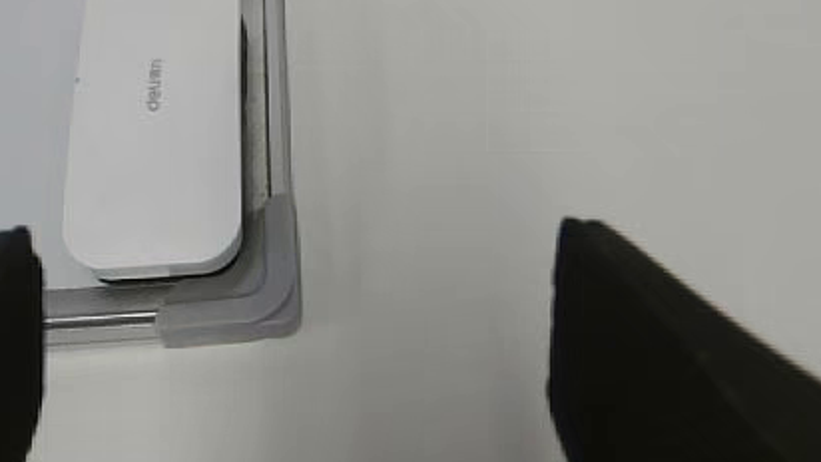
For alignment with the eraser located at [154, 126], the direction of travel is left.
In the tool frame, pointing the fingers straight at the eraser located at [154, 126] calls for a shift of 46 mm left and 84 mm down.
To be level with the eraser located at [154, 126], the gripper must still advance 215 mm.
